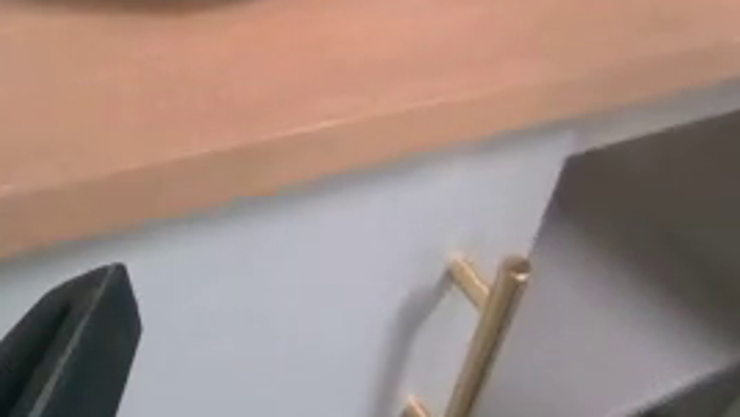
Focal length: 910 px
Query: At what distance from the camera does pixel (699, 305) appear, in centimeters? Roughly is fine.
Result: Depth: 74 centimeters.
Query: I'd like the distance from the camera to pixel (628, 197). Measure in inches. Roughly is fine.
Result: The depth is 33 inches.
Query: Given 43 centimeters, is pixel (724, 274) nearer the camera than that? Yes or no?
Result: no
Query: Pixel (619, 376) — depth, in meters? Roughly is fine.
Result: 0.66 meters from the camera.
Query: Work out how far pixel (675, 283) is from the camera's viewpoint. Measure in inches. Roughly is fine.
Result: About 30 inches.
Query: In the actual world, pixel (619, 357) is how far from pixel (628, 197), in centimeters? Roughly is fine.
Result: The distance is about 20 centimeters.
